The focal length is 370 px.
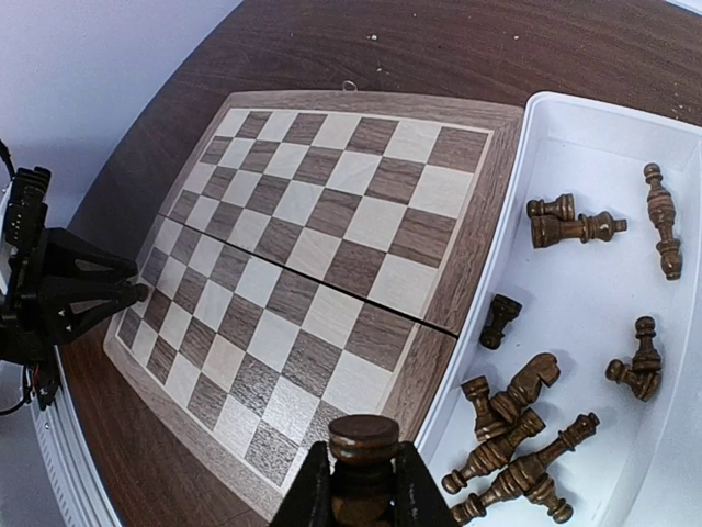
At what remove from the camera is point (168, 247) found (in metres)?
0.292

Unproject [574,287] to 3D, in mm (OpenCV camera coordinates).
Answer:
(116, 14, 175)

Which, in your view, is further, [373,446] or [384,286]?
[384,286]

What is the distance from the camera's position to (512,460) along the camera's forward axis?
15.5 cm

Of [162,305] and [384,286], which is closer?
[384,286]

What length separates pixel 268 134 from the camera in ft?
0.944

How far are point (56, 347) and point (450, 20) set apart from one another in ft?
2.023

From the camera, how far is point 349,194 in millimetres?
230

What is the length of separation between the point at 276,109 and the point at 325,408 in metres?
0.240

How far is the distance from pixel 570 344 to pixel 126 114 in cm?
65.2

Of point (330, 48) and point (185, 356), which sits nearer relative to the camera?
point (185, 356)

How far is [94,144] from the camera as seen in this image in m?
0.487

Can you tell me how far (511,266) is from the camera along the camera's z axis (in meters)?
0.194

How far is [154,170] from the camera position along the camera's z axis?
40.4 centimetres

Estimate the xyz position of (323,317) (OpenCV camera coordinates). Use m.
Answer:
(-0.019, 0.032, 0.207)

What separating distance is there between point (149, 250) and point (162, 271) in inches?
1.46

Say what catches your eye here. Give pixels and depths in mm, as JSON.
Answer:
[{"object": "white tray", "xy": [570, 143], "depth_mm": 198}]

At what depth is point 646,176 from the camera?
167mm
